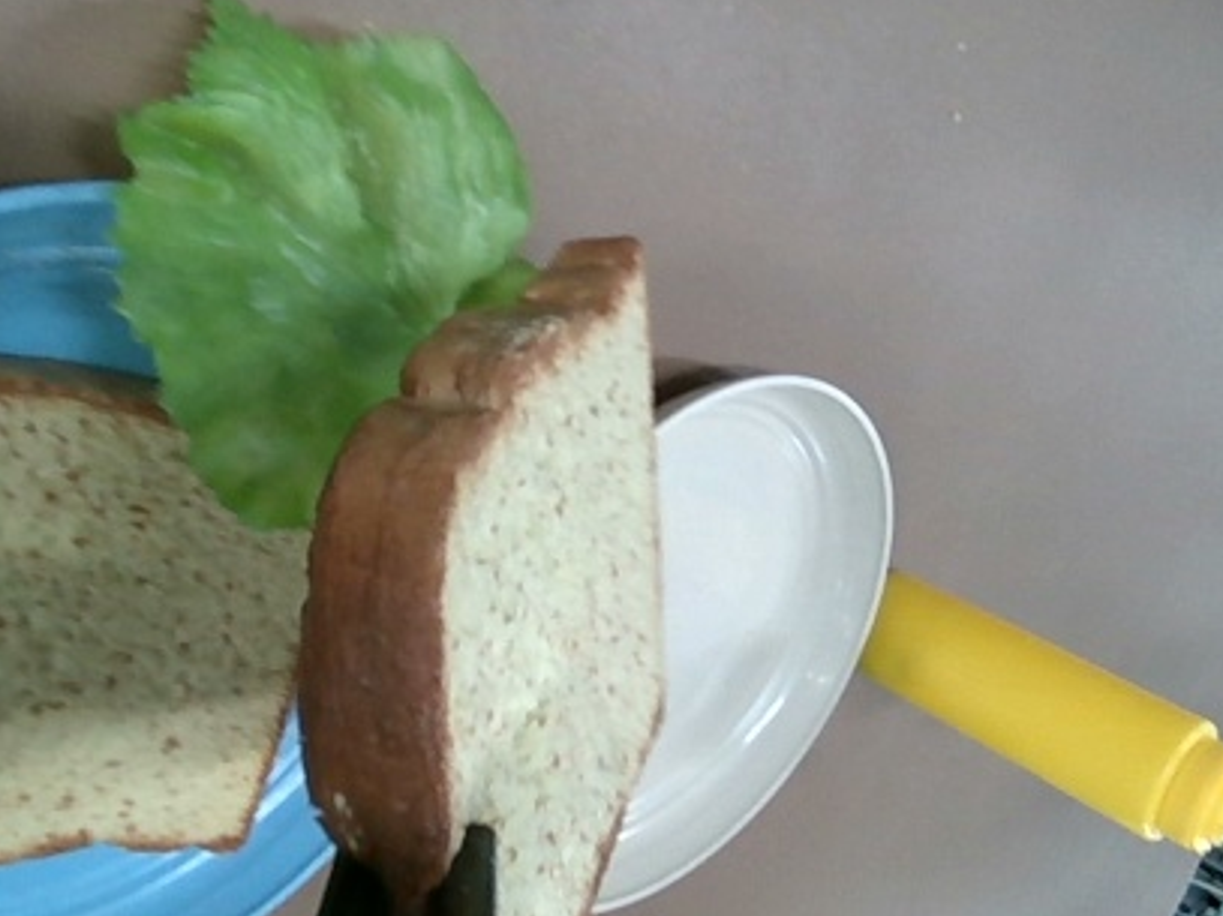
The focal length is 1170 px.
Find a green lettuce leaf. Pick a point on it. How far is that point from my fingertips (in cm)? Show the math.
Where the fingertips would meet: pixel (414, 891), depth ≈ 16.4 cm
Green lettuce leaf: pixel (329, 196), depth ≈ 21.3 cm
Forward = object depth - fingertip depth = 21.3 - 16.4 = 4.9 cm
Right of the fingertips ≈ -1.9 cm
Down from the fingertips ≈ -10.9 cm
Distance = sqrt(forward^2 + right^2 + down^2) = sqrt(4.9^2 + (-1.9)^2 + (-10.9)^2) = 12.1 cm
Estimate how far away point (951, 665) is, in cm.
46.5
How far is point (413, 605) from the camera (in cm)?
13.8
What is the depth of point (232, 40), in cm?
22.6
